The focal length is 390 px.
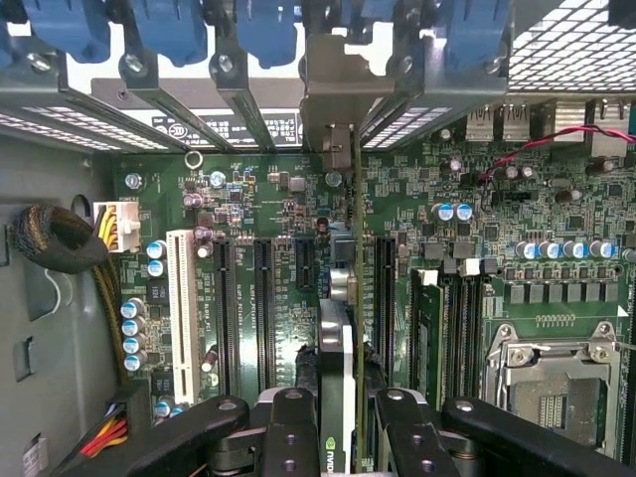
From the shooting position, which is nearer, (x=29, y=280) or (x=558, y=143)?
(x=29, y=280)

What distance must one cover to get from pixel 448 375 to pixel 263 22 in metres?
0.19

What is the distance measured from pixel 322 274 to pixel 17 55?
14.8cm

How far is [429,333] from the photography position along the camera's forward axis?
0.19 meters

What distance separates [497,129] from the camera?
0.612 feet

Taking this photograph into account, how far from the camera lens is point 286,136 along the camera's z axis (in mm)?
167

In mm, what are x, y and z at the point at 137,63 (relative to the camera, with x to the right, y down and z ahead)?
(-40, -40, 86)

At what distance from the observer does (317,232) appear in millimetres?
200

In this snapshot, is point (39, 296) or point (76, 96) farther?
point (39, 296)

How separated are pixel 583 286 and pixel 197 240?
203 mm

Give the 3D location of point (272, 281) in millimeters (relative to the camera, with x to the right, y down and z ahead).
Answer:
(-23, 20, 202)

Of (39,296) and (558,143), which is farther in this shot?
(558,143)

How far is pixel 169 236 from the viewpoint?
0.19 meters

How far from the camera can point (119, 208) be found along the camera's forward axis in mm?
174

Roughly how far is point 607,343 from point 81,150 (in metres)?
0.28

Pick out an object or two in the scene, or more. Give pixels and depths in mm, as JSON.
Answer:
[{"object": "green board", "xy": [248, 199], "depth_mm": 198}, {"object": "thin flat gpu card", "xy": [341, 397], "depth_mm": 130}]

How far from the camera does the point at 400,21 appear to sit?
8.6 centimetres

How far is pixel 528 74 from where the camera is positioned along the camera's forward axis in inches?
5.56
